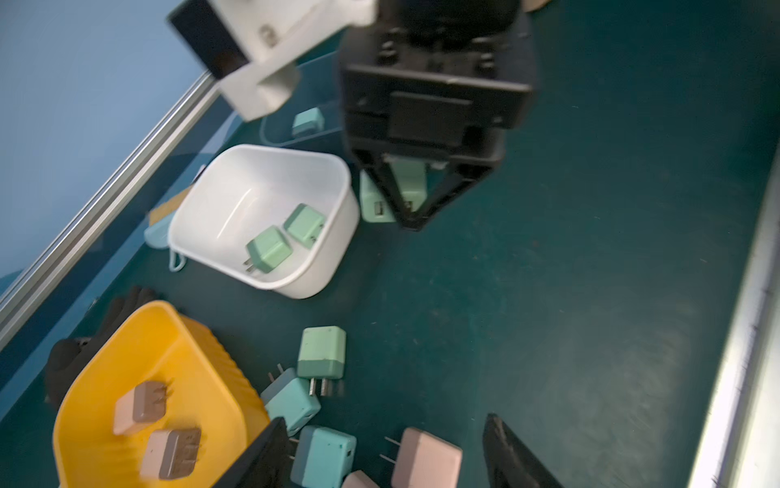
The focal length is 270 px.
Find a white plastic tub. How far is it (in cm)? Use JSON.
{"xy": [236, 202], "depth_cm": 41.5}
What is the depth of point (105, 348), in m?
0.302
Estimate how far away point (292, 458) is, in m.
0.248
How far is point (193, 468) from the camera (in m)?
0.272
